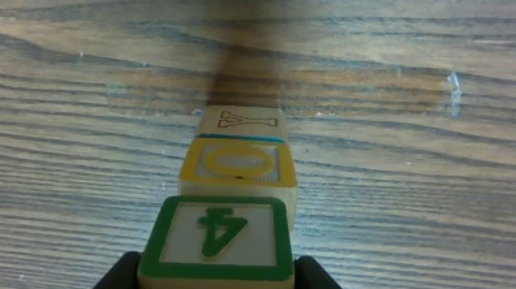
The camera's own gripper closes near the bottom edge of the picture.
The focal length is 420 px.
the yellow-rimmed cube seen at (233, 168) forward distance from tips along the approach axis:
2.9 cm
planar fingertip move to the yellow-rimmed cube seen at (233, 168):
right: 0.0 cm and up: 1.1 cm
